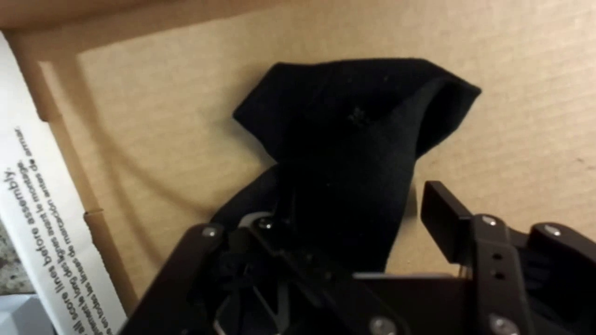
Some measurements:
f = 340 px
What's the depth of the black sock at pixel <345, 148> in this frame? 13.1 centimetres
I need to know which of the spot at <20, 101> and the spot at <559, 157> is farther from the camera. the spot at <559, 157>
The spot at <577, 152> vs the spot at <439, 230>: is the first one nearer the camera? Reply YES or NO. NO
Please tell me the depth of the spot at <57, 241> as seen from the camera. 14.2 centimetres
Checking: how far is the spot at <141, 151> from my camera right now? 15.1 centimetres
